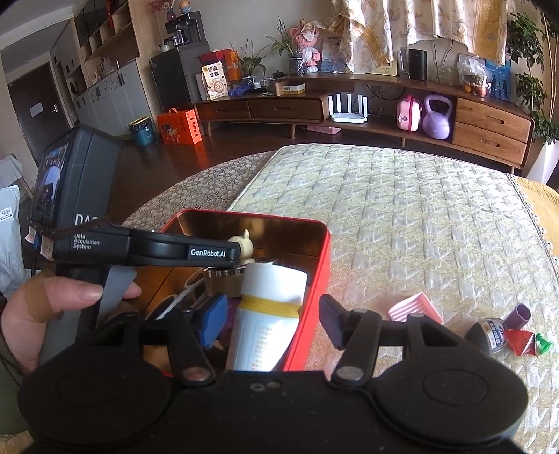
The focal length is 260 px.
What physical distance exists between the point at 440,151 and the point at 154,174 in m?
2.007

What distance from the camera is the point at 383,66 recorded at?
1.307 m

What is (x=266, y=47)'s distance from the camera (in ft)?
5.465

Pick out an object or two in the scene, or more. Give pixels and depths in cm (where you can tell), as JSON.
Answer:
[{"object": "dark rounded gadget", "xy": [489, 335]}, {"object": "pink ridged tray", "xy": [416, 311]}, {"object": "red tin", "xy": [311, 300], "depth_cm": 19.2}]

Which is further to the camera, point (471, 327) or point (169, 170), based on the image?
point (169, 170)

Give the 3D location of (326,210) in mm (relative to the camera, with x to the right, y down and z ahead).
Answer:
(74, -40, 364)

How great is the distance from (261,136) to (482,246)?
6.151ft

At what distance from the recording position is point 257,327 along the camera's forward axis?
0.164 metres

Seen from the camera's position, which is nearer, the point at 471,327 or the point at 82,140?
the point at 82,140

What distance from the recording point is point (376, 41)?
118.4 cm

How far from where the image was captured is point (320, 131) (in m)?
1.794

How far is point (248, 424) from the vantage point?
41mm

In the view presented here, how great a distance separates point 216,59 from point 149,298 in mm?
2230

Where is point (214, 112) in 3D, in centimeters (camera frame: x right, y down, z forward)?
(-50.0, -105.0, 195.2)

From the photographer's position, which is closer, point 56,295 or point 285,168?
point 56,295

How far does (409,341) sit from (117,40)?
356.0 centimetres

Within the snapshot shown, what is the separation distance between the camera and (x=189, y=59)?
1770 millimetres

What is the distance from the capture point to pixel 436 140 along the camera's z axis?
48.61 inches
